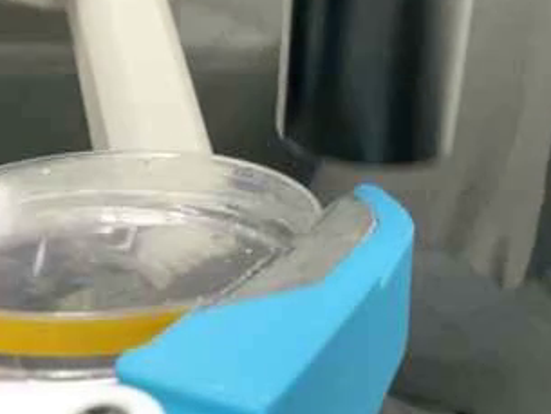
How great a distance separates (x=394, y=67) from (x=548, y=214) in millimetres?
842

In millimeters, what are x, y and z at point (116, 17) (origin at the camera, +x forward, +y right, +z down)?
(326, -63, -76)

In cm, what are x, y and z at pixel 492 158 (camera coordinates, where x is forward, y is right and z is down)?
(87.4, 23.7, -5.2)

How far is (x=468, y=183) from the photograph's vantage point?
34.27 inches

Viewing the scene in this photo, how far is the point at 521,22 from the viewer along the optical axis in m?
0.815

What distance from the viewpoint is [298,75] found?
179mm

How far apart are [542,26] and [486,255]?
271 millimetres

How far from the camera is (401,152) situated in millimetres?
177

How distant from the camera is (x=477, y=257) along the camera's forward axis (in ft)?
3.041

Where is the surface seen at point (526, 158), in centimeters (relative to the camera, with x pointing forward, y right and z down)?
(90.2, 28.4, -5.4)

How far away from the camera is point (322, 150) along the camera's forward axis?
0.589 feet

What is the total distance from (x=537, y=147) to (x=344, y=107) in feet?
2.570

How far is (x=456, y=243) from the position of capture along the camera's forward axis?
0.898 m

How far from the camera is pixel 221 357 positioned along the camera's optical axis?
0.079 metres

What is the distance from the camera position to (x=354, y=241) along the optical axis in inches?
4.22
